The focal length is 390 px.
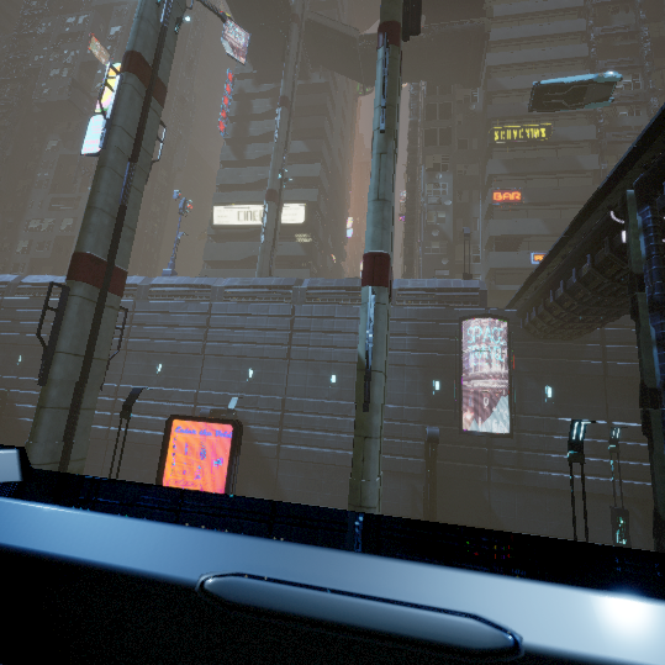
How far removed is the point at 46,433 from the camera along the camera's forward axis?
519 inches

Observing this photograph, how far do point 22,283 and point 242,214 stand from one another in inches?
783

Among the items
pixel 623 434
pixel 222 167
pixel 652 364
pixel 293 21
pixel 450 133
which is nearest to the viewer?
pixel 652 364

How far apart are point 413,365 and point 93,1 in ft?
238

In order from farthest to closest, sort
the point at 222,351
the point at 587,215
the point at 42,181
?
1. the point at 42,181
2. the point at 222,351
3. the point at 587,215

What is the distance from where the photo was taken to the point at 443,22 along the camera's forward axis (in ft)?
109

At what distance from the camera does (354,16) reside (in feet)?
184

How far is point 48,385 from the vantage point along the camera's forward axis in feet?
44.0

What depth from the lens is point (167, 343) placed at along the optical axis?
89.5ft

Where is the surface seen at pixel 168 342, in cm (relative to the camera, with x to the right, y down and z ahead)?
(-1124, 59, 2729)

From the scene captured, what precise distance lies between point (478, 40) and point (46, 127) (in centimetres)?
5763

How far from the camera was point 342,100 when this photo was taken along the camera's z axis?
50.2 meters

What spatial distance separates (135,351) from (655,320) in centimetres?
2833

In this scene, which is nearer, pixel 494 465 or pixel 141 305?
pixel 494 465

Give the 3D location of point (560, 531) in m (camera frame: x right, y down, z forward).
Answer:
(11.66, 10.06, 20.62)

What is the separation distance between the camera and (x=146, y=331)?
2784 centimetres

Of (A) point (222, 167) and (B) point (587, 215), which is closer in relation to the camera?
(B) point (587, 215)

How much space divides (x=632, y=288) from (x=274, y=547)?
12808 millimetres

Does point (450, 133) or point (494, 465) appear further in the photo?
point (450, 133)

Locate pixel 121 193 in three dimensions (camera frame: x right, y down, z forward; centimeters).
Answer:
(-852, -567, 1575)

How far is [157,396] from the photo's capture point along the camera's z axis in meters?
26.6

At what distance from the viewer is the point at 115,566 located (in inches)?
36.0

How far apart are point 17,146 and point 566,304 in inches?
2723
